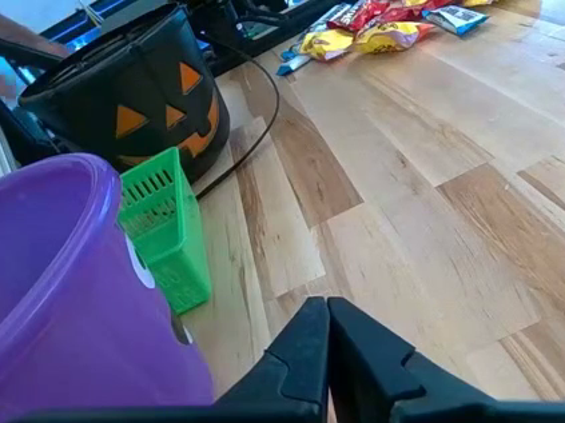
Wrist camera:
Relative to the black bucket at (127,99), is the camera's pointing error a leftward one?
no
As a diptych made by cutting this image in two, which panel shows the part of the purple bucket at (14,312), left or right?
left
